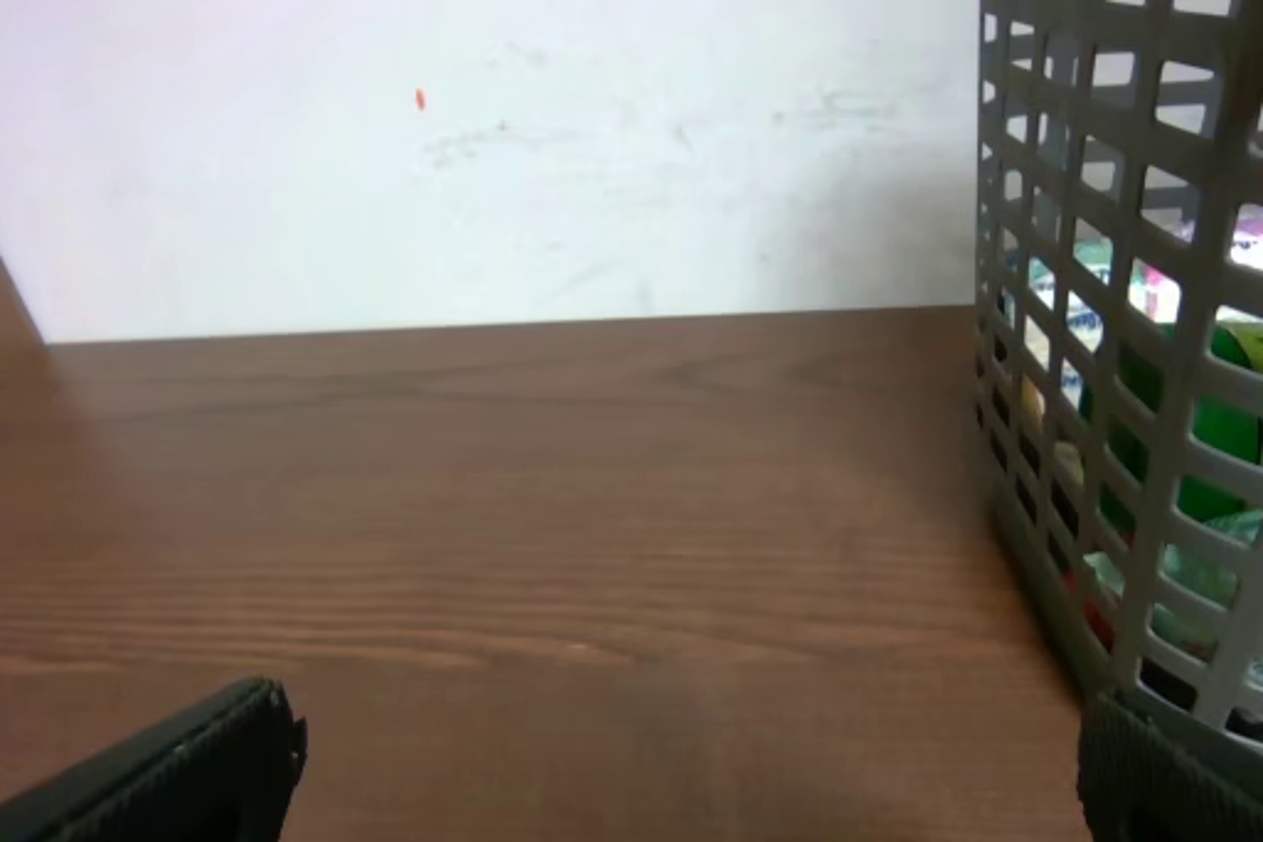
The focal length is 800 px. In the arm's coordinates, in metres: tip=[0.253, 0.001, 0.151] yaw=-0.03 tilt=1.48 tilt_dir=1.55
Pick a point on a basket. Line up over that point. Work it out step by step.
Basket: at (1227, 136)
Spot straight below the gripper: below the image
Offset right in the image ≈ 0.109 m
Offset up in the image ≈ 0.102 m
Image right, in the arm's axes = (cos(yaw), sin(yaw)) = (cos(-0.03), sin(-0.03)) = (1.000, -0.030)
Image up, in the arm's axes = (-sin(yaw), cos(yaw)) = (0.030, 1.000)
Move = offset right × image right + offset up × image up = 0.109 × (1.000, -0.030) + 0.102 × (0.030, 1.000) = (0.112, 0.099) m
New position = tip + move = (0.253, 0.001) + (0.112, 0.099) = (0.365, 0.100) m
Length of the move = √(0.112² + 0.099²) = 0.149 m
Already lined up (within 0.02 m)? 0.149 ≥ 0.02, so no
